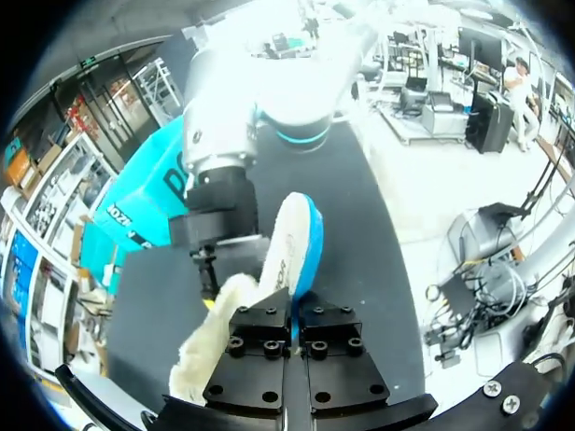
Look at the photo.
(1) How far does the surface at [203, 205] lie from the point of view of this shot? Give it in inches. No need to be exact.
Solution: 8 in
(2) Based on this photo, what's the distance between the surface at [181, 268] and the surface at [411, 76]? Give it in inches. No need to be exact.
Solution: 97 in
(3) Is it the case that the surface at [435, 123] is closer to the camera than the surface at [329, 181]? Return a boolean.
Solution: false
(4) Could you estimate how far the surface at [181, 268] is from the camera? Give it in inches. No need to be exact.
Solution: 13 in
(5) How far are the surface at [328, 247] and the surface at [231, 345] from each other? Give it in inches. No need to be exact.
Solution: 9 in
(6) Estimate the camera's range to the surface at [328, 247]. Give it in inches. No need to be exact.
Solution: 11 in
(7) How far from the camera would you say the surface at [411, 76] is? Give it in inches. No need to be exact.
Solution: 56 in
